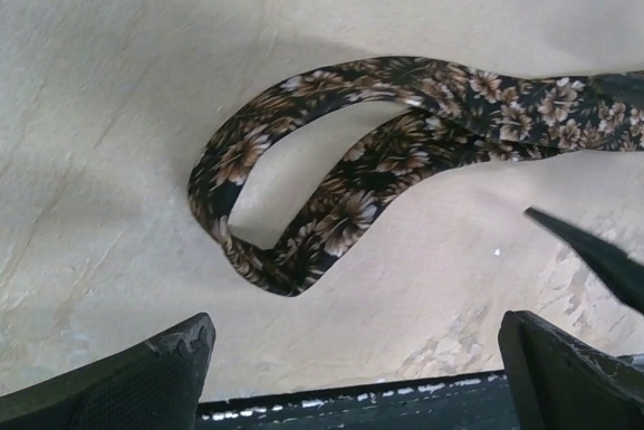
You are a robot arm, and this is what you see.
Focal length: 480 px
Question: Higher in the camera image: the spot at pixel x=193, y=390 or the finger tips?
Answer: the finger tips

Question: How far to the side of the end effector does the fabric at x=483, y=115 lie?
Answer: 5.4 centimetres right

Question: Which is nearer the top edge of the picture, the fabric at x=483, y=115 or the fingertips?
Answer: the fabric at x=483, y=115

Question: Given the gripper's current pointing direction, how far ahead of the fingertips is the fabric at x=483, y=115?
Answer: around 12.5 centimetres

